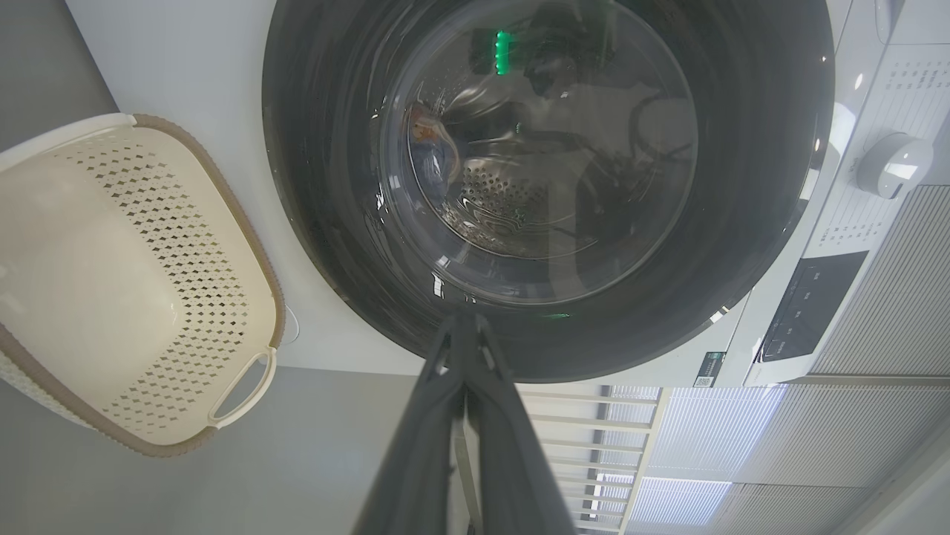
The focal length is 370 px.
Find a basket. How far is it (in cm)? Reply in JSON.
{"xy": [143, 303], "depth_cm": 42.2}
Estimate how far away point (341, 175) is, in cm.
33.5
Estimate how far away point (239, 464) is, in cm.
54.3
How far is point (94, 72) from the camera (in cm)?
36.4
